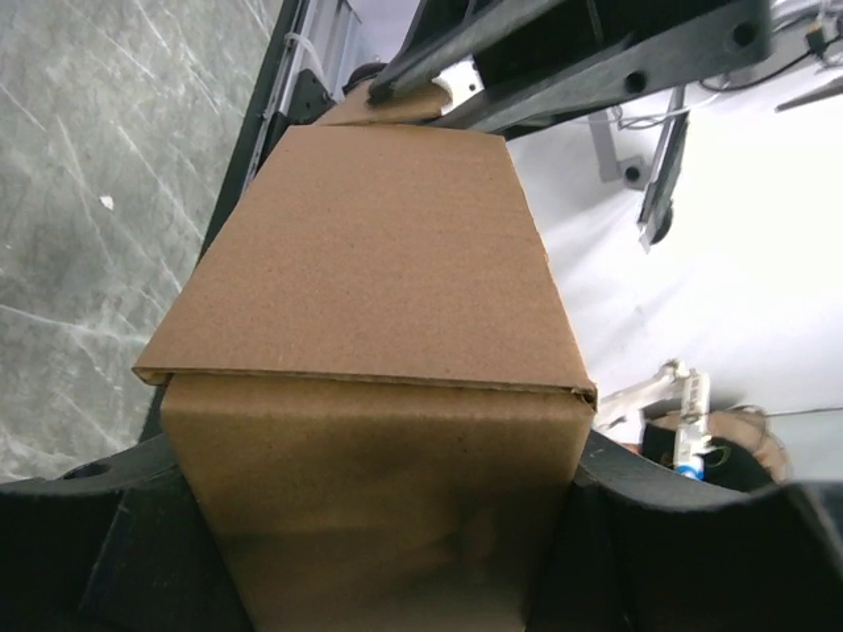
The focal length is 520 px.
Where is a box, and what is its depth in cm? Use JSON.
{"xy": [378, 408], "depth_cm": 6.4}
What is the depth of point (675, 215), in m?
1.121
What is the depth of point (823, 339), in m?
1.525
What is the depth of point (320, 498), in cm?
7.2
